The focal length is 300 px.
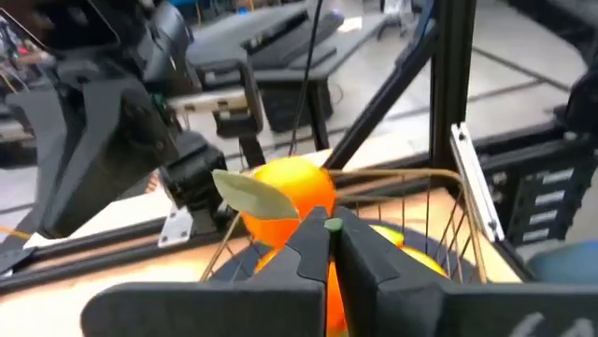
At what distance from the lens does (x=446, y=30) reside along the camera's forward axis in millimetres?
328

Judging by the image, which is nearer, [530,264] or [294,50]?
[530,264]

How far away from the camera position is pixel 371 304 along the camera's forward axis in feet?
0.20

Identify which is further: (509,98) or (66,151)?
(509,98)

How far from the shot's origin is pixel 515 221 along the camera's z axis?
0.50 m

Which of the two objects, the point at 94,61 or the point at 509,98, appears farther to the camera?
the point at 509,98

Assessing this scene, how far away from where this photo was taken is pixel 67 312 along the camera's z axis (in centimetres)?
41.5

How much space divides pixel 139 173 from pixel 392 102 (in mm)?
293

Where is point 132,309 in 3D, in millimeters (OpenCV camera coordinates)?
(-20, 16, 36)

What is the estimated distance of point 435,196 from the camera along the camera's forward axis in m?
0.44

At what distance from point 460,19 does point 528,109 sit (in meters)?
2.22

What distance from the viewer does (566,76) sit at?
2213mm

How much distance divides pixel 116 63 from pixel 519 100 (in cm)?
261.4

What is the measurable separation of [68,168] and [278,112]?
2.12 metres

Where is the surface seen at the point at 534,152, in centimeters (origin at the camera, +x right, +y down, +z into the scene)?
(34.9, -2.9, 44.8)

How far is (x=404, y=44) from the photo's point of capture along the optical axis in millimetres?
3557

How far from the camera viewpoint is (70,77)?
165mm

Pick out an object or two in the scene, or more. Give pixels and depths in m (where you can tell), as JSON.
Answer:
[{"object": "small green stem", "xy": [332, 225], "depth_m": 0.089}, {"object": "orange", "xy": [291, 191]}]
